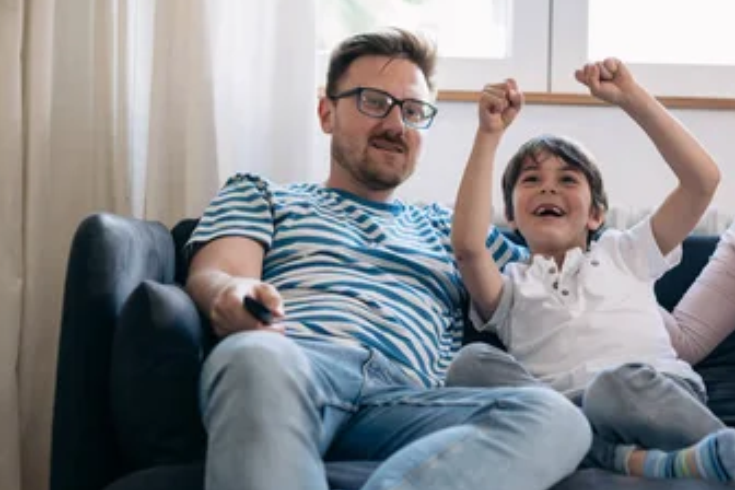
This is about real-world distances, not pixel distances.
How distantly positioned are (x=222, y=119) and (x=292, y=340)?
2.80ft

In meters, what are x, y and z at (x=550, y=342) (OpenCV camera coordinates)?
(0.29, 0.15, 2.07)

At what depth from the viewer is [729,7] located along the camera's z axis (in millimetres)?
2891

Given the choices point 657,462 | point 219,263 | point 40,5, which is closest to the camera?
point 657,462

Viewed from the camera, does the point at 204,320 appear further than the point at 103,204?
No

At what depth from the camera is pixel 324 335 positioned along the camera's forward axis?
2.01m

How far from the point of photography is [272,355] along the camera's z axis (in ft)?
5.44

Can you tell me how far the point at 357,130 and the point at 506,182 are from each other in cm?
28

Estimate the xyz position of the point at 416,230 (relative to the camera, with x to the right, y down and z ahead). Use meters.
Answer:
(0.09, -0.03, 2.30)

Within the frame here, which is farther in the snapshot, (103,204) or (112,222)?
(103,204)

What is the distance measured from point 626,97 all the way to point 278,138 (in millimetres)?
781

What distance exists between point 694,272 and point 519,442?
908 millimetres

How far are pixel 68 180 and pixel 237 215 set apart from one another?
1.89 ft

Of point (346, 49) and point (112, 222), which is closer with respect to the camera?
point (112, 222)

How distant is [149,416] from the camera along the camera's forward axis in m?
1.73

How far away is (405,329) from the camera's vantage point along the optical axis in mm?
2092

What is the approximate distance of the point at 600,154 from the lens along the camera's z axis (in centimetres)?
278

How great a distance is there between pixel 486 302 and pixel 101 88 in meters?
0.94

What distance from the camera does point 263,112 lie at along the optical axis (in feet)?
8.65

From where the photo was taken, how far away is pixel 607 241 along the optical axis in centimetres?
217

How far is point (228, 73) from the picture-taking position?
260cm

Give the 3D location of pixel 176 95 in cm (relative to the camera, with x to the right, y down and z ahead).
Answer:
(-38, -30, 256)

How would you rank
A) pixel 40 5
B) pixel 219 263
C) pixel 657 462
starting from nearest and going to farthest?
pixel 657 462
pixel 219 263
pixel 40 5
